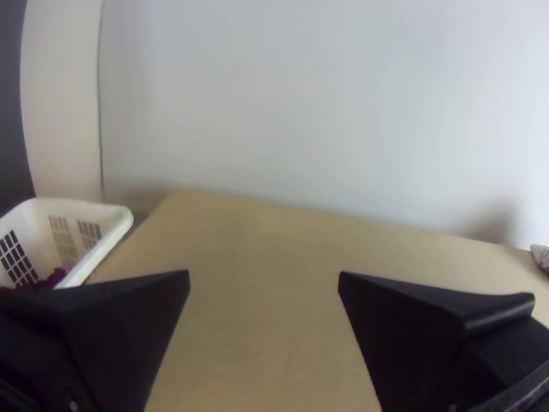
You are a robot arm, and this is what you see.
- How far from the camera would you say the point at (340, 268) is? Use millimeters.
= 414
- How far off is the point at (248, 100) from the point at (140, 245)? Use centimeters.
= 41.0
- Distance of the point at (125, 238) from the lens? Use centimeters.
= 41.1
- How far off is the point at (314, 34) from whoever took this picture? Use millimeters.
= 504
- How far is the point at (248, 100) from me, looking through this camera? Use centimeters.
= 59.7
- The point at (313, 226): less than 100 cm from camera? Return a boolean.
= true
